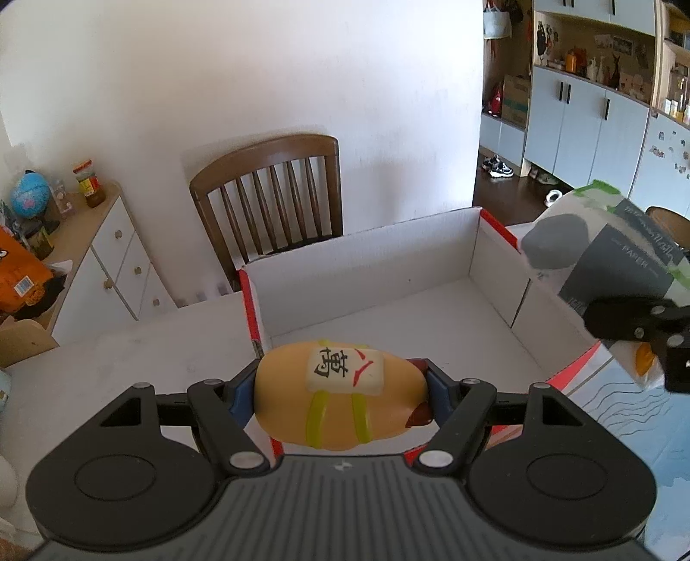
| range to the spot at pixel x=391, y=339 | 37.0 cm. |
| estimated depth of the spot at pixel x=416, y=15 | 72.5 cm. |
| nearer the camera, the spot at pixel x=216, y=453 or the spot at pixel x=257, y=26 | The spot at pixel x=216, y=453. |
